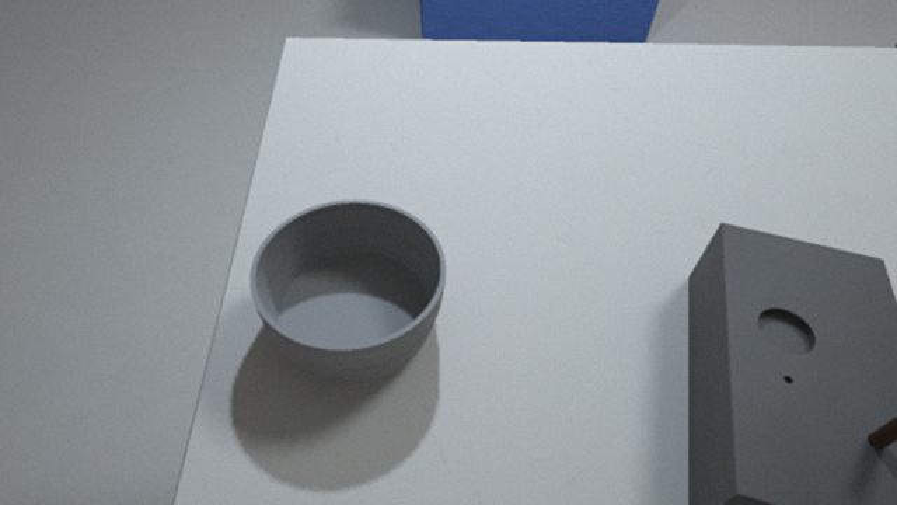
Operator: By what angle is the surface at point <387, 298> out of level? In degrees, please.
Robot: 0 degrees
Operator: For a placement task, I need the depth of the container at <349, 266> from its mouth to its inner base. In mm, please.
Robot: 39 millimeters
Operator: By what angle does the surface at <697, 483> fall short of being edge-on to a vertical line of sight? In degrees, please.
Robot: 0 degrees
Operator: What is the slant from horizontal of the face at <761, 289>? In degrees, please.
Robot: 0 degrees
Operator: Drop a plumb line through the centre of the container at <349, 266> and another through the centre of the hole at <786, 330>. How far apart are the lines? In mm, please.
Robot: 221 millimeters
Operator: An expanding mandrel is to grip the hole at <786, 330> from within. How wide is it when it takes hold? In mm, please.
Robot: 27 millimeters
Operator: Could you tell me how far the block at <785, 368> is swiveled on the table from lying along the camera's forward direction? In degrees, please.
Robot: 13 degrees
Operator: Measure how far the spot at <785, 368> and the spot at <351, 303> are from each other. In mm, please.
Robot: 225 millimeters
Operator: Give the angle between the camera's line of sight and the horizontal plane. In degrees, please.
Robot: 49 degrees
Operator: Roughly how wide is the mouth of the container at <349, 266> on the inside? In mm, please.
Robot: 96 millimeters
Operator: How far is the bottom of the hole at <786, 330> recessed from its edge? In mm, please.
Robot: 5 millimeters
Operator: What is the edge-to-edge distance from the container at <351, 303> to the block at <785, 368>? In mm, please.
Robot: 140 millimeters
